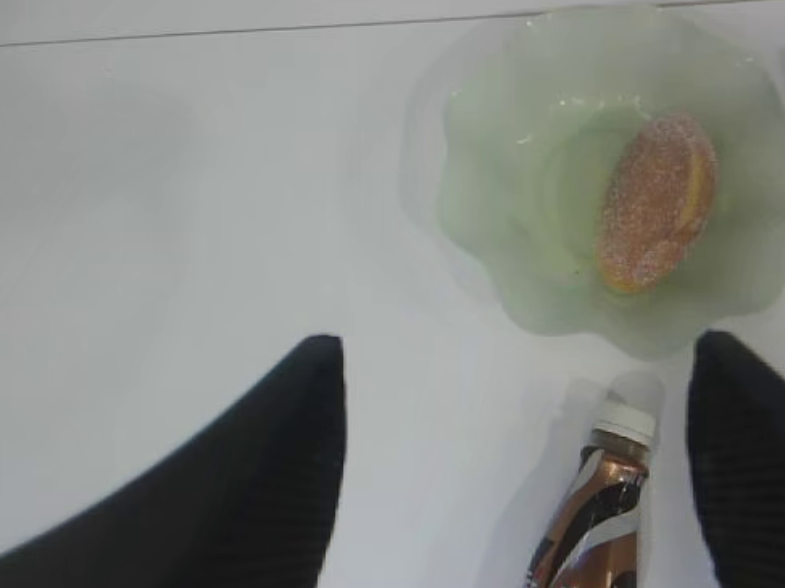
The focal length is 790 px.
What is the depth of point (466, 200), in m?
0.47
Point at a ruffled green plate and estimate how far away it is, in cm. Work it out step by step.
Pixel: (539, 126)
Opposite edges: (587, 331), (661, 11)
Size in pixels = √((661 − 587)² + (331 − 11)²) = 328 px
Real size ≈ 20.4 cm
Distance = focal length × real size ÷ size in pixels = 790 × 20.4 ÷ 328 = 49.1 cm
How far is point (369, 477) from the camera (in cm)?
45.8
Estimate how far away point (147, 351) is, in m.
0.48
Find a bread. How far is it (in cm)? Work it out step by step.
Pixel: (660, 192)
Opposite edges: (621, 292), (691, 119)
Size in pixels = √((691 − 621)² + (292 − 119)²) = 187 px
Real size ≈ 11.3 cm
Distance = focal length × real size ÷ size in pixels = 790 × 11.3 ÷ 187 = 47.7 cm
